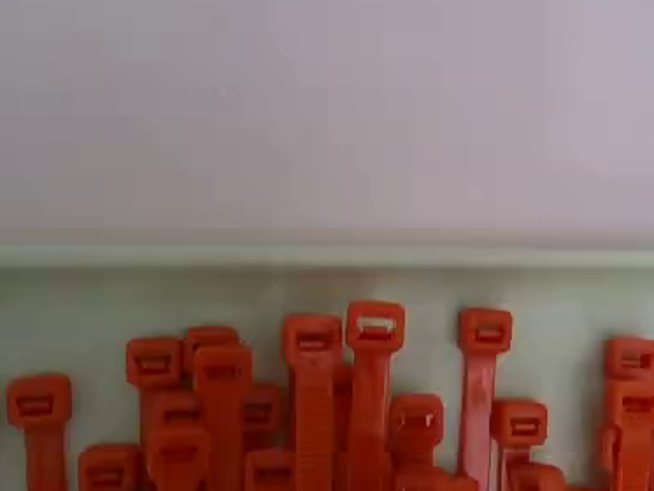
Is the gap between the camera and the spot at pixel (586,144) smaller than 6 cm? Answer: No.
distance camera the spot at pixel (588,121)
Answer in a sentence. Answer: The distance from the camera to the spot at pixel (588,121) is 14 cm.
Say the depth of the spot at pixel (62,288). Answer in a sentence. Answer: Looking through the camera, the spot at pixel (62,288) is about 12 cm away.
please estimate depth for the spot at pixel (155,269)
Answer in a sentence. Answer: The depth of the spot at pixel (155,269) is 12 cm.
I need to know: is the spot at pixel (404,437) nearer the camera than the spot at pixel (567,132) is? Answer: Yes.
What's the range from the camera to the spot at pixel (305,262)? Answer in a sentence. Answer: The camera sees the spot at pixel (305,262) at a depth of 12 cm.
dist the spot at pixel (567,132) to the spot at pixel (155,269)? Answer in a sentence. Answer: The segment joining the spot at pixel (567,132) and the spot at pixel (155,269) has a length of 9 cm.
